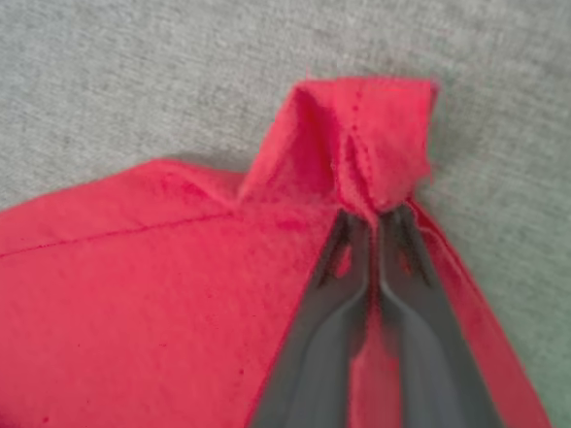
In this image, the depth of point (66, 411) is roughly 137 mm.
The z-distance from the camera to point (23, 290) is 136 mm.
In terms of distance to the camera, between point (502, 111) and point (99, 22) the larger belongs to point (99, 22).
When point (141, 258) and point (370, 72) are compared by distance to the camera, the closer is point (370, 72).
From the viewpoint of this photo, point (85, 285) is 127 mm away.
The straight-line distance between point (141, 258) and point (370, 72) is 69 mm.
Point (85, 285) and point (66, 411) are 37 mm apart.
